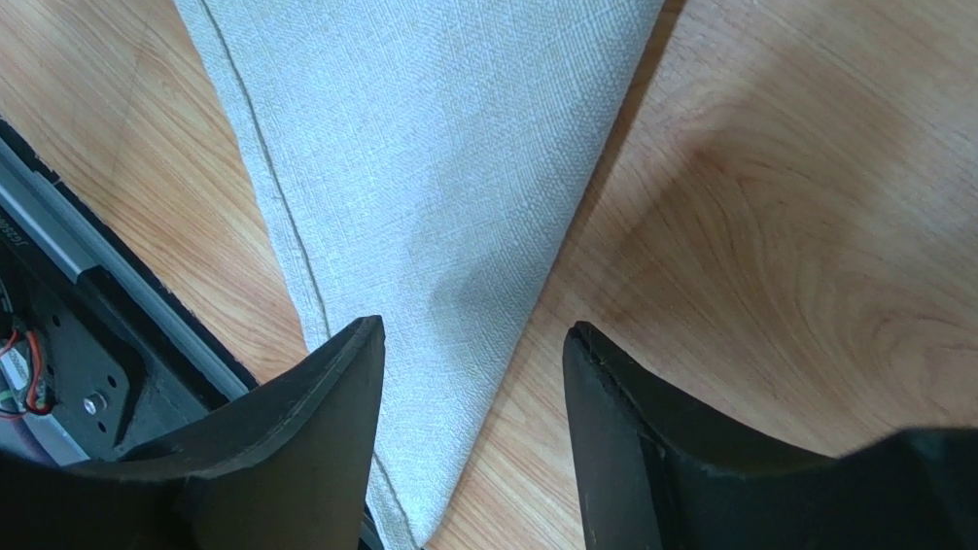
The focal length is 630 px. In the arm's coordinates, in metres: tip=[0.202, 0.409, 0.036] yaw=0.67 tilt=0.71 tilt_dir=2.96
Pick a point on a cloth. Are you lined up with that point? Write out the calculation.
Cloth: at (418, 40)
Spot straight below the gripper: (505, 303)
Gap right in the image ≈ -0.022 m
Gap up in the image ≈ 0.065 m
Image right, in the arm's axes = (cos(yaw), sin(yaw)) = (cos(0.67), sin(0.67)) = (0.784, 0.621)
Image up, in the arm's axes = (-sin(yaw), cos(yaw)) = (-0.621, 0.784)
Move = gap right × image right + gap up × image up = -0.022 × (0.784, 0.621) + 0.065 × (-0.621, 0.784) = (-0.058, 0.037) m
Goal = tip + move = (0.202, 0.409) + (-0.058, 0.037) = (0.144, 0.446) m
Distance to move = √((-0.058)² + 0.037²) = 0.069 m
Lined up (within 0.02 m)? 0.069 ≥ 0.02, so no
